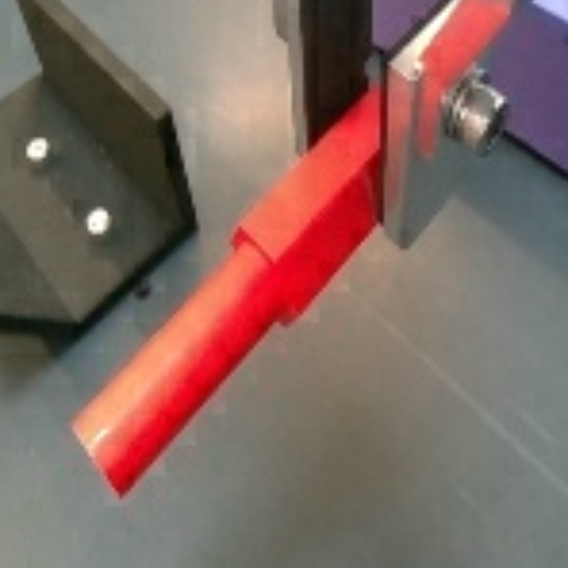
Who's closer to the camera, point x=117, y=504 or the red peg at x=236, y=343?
The red peg at x=236, y=343 sits closer.
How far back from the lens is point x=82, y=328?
24.0 cm.
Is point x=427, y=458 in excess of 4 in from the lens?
Yes.
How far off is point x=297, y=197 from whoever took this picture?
It's roughly 14.1 cm from the lens.
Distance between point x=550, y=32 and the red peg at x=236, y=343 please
~16.6 cm
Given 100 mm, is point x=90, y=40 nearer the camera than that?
No.
